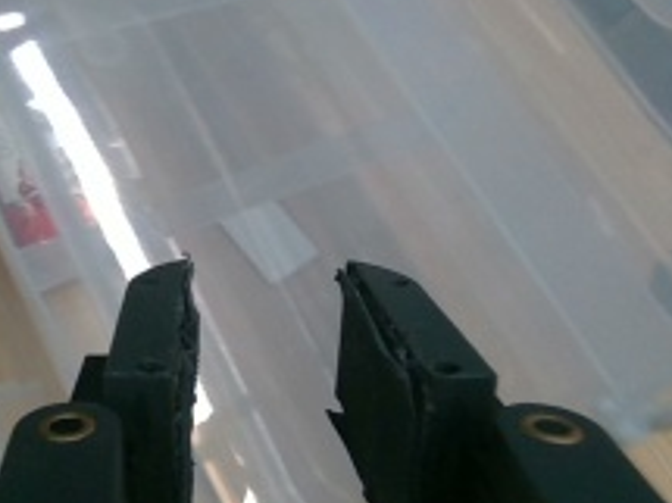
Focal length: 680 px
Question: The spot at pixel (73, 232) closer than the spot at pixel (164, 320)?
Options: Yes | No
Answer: No

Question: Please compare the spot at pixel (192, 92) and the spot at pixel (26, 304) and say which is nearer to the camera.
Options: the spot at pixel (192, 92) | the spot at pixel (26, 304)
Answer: the spot at pixel (26, 304)

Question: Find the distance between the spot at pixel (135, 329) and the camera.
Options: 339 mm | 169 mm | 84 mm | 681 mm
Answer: 84 mm

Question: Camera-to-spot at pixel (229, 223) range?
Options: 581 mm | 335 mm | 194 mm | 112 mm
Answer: 335 mm

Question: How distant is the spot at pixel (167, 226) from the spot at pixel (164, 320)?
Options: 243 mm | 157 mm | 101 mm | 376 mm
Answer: 243 mm

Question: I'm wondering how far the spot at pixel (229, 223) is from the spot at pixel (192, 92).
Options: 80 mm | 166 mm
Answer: 80 mm

